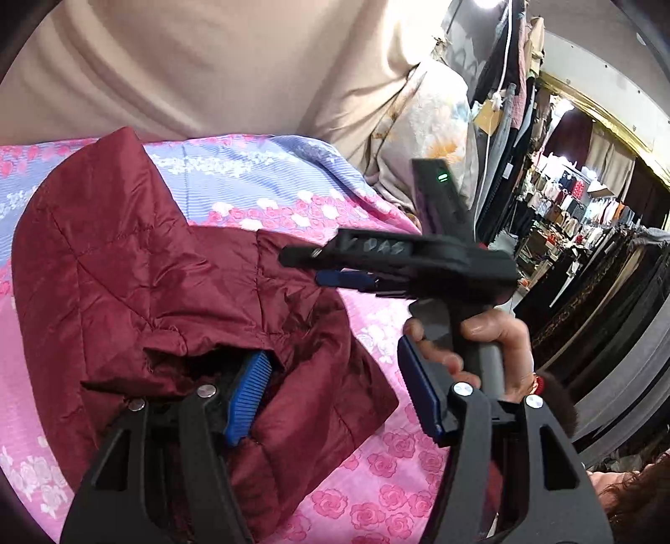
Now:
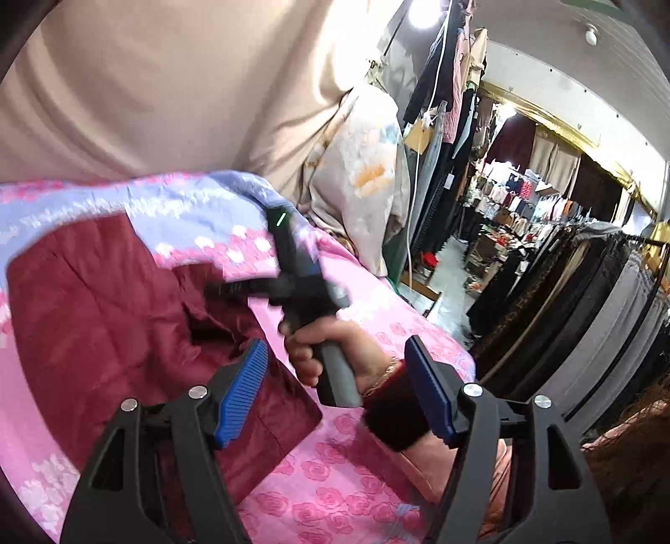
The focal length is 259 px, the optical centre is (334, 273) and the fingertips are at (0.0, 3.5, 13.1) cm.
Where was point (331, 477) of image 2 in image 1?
[397, 473]
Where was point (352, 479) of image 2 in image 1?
[418, 476]
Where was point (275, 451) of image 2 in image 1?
[347, 443]
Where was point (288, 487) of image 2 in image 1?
[350, 484]
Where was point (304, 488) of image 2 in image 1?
[368, 485]
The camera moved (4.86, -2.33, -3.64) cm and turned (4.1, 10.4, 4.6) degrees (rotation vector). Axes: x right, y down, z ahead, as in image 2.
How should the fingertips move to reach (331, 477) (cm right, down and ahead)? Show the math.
Same point in image 1: (397, 473)
Lens distortion: too large to triangulate
Depth by eye ≈ 22.9 cm
Right of the camera ≈ -0.4 cm
Down from the camera ≈ 23.4 cm
From the fingertips = (right, down, depth) - fingertips = (-0.4, 23.4, 22.9) - (0.0, 3.5, 13.1) = (-0.4, 19.9, 9.8) cm
Is that point where the fingertips would close? no
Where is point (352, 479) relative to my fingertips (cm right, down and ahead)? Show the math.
Same point in image 1: (418, 476)
Lens distortion: too large to triangulate
Depth by eye ≈ 23.4 cm
Right of the camera ≈ 2.2 cm
Down from the camera ≈ 24.4 cm
From the fingertips = (right, down, depth) - fingertips = (2.2, 24.4, 23.4) - (0.0, 3.5, 13.1) = (2.2, 20.9, 10.3) cm
Is that point where the fingertips would close? no
